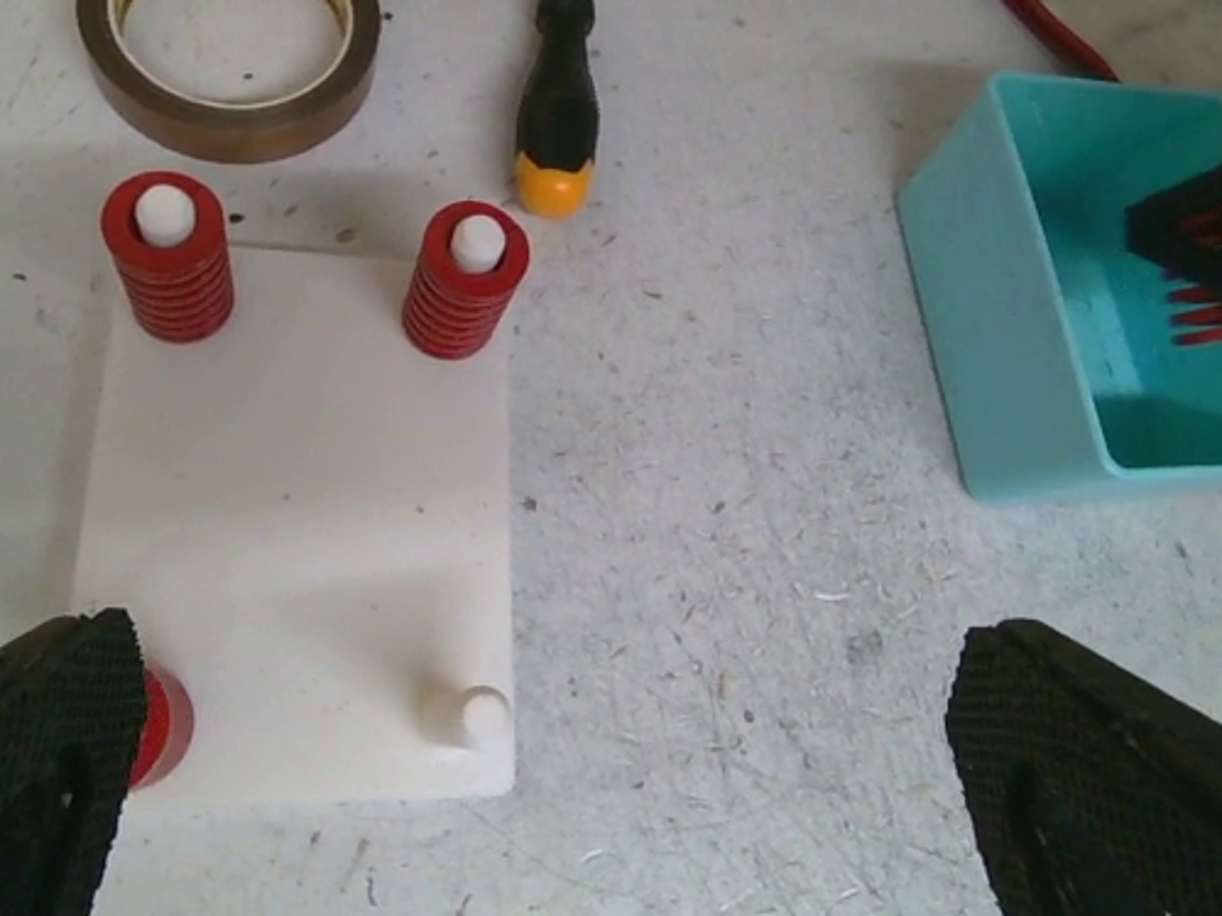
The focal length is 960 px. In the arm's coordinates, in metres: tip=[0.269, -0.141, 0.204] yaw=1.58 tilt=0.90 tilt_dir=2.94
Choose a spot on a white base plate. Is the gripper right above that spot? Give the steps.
White base plate: at (295, 530)
Going straight down, the gripper lands at: (390, 739)
Gap right in the image ≈ -0.030 m
Gap up in the image ≈ 0.055 m
Image right, in the arm's axes = (cos(yaw), sin(yaw)) = (cos(1.58), sin(1.58)) = (-0.009, 1.000)
Image up, in the arm's axes = (-sin(yaw), cos(yaw)) = (-1.000, -0.009)
Move = gap right · image right + gap up · image up = -0.030 · (-0.009, 1.000) + 0.055 · (-1.000, -0.009) = (-0.055, -0.030) m
New position = tip + move = (0.269, -0.141) + (-0.055, -0.030) = (0.214, -0.171) m
Distance to move = √((-0.055)² + (-0.030)²) = 0.063 m
Lined up (within 0.02 m)? 0.063 ≥ 0.02, so no
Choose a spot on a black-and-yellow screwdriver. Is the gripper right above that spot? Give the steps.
Black-and-yellow screwdriver: at (554, 126)
Going straight down, the gripper lands at: (390, 739)
Gap right in the image ≈ 0.041 m
Gap up in the image ≈ 0.195 m
Image right, in the arm's axes = (cos(yaw), sin(yaw)) = (cos(1.58), sin(1.58)) = (-0.009, 1.000)
Image up, in the arm's axes = (-sin(yaw), cos(yaw)) = (-1.000, -0.009)
Move = gap right · image right + gap up · image up = 0.041 · (-0.009, 1.000) + 0.195 · (-1.000, -0.009) = (-0.195, 0.039) m
New position = tip + move = (0.269, -0.141) + (-0.195, 0.039) = (0.074, -0.102) m
Distance to move = √((-0.195)² + 0.039²) = 0.199 m
Lined up (within 0.02 m)? 0.199 ≥ 0.02, so no
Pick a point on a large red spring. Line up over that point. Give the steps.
Large red spring: at (162, 224)
Going straight down, the gripper lands at: (390, 739)
Gap right in the image ≈ -0.069 m
Gap up in the image ≈ 0.117 m
Image right, in the arm's axes = (cos(yaw), sin(yaw)) = (cos(1.58), sin(1.58)) = (-0.009, 1.000)
Image up, in the arm's axes = (-sin(yaw), cos(yaw)) = (-1.000, -0.009)
Move = gap right · image right + gap up · image up = -0.069 · (-0.009, 1.000) + 0.117 · (-1.000, -0.009) = (-0.116, -0.070) m
New position = tip + move = (0.269, -0.141) + (-0.116, -0.070) = (0.153, -0.211) m
Distance to move = √((-0.116)² + (-0.070)²) = 0.135 m
Already lined up (within 0.02 m)? 0.135 ≥ 0.02, so no
